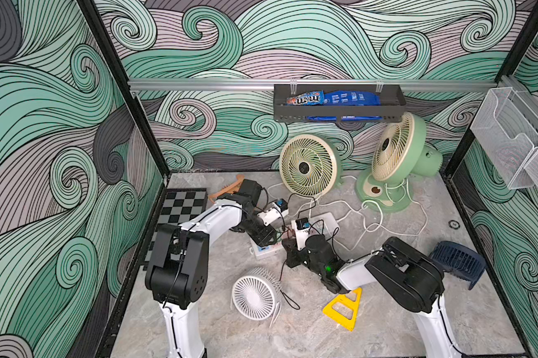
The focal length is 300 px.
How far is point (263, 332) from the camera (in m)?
0.832
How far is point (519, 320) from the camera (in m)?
0.895
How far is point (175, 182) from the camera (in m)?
1.203
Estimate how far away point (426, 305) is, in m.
0.547
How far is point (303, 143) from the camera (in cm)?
105.2
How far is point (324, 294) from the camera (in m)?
0.904
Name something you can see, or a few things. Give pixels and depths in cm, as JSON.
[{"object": "black cable white fan", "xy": [256, 295], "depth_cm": 79.7}, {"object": "cream green round fan", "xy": [310, 165], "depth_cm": 105.2}, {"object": "small white desk fan", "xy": [254, 294], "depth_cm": 79.9}, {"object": "large green pedestal fan", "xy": [402, 154], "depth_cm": 87.6}, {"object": "dark blue small fan", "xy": [465, 263], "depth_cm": 83.0}, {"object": "white cable pedestal fan", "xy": [385, 188], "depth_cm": 110.4}]
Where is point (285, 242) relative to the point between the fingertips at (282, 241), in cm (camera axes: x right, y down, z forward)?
1.0, -0.1, -2.5
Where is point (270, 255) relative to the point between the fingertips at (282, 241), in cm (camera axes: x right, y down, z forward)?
-4.1, 4.5, -0.5
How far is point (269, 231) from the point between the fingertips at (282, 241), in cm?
12.7
